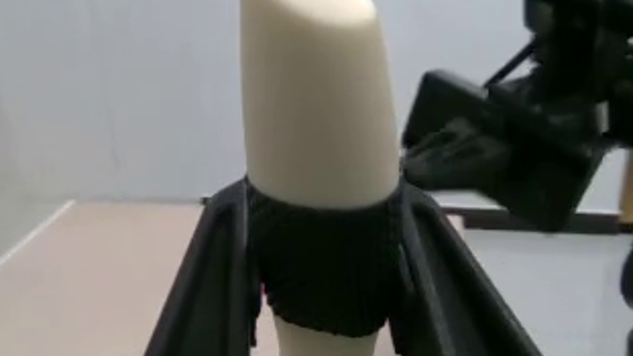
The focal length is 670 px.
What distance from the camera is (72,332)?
2.367 feet

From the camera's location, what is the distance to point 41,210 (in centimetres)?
97.1

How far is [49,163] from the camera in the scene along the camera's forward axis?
100.1 cm

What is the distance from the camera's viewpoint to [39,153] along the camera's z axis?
97.1 centimetres

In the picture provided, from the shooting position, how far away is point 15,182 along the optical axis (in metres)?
0.909
